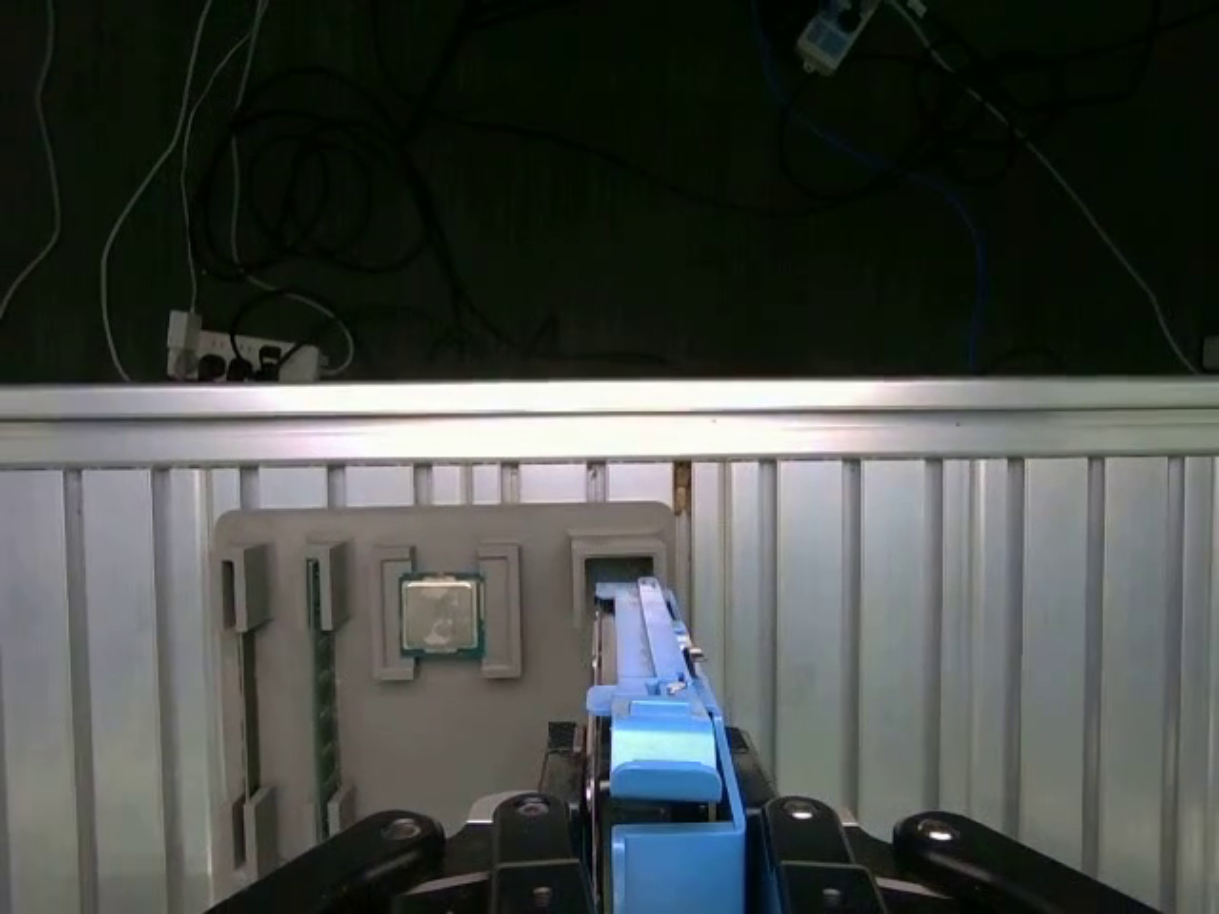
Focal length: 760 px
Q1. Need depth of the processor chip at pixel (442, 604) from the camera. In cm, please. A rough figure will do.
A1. 33 cm

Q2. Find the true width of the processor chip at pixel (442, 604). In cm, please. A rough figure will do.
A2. 3 cm

